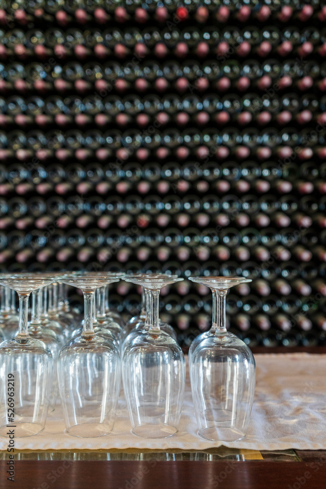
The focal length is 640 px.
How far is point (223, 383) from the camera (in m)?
0.688
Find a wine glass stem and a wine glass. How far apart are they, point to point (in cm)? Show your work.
Wine glass stem: pixel (221, 312), depth ≈ 70.8 cm
Wine glass: pixel (221, 372), depth ≈ 68.5 cm
Offset in the image plane ≈ 6.2 cm
Depth offset = 70.8 − 68.5 = 2.3 cm
Straight-line distance = √(offset in the image plane² + depth offset²) = √(6.2² + 2.3²) = 6.6 cm
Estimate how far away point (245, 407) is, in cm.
69.7
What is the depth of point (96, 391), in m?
0.714
